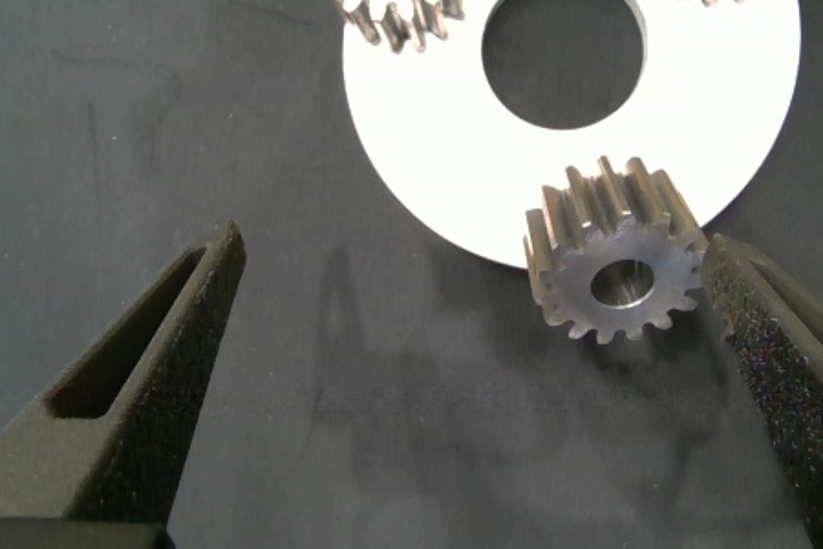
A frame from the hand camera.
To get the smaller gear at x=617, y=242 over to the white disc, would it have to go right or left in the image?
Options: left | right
left
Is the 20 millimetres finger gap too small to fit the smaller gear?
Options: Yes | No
Yes
